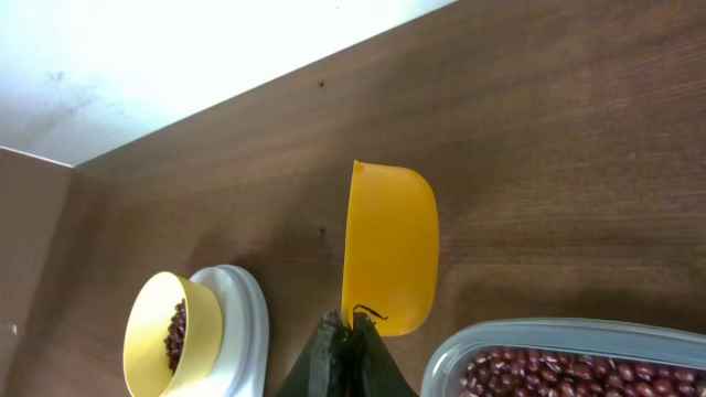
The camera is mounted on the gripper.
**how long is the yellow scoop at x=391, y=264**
2 inches.

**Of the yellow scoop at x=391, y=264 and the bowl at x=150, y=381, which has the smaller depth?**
The yellow scoop.

